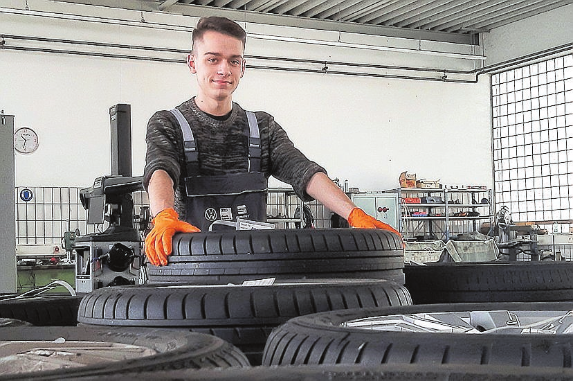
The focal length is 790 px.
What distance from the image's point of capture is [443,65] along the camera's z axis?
10.8 m

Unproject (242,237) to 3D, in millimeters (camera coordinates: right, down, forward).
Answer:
(-82, 87, 1485)

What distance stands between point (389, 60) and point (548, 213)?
286 cm

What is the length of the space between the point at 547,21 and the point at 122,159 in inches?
287

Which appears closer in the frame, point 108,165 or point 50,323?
point 50,323

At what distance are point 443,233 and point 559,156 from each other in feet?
5.82

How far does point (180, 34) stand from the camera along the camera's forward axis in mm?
9180

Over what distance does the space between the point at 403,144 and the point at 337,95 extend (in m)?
1.12

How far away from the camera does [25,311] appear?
1.54 m

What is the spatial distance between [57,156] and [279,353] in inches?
315

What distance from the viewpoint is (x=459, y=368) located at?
421 millimetres

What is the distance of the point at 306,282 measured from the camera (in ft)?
4.48

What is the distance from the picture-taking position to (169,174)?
7.11ft

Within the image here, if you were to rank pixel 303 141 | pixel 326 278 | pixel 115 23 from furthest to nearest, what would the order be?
pixel 303 141, pixel 115 23, pixel 326 278

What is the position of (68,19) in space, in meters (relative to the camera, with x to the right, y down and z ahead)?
(-2.23, -1.75, 8.12)

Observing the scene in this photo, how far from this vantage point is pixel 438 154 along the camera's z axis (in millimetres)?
10672

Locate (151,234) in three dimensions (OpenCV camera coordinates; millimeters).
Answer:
(-305, 99, 1790)

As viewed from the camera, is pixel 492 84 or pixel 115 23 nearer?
pixel 115 23

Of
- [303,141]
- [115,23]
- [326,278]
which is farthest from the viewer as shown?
[303,141]

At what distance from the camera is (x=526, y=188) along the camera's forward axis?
10625mm

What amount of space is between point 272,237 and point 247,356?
405 mm

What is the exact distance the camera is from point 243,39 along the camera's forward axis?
2.41 m

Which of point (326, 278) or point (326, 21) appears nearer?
point (326, 278)
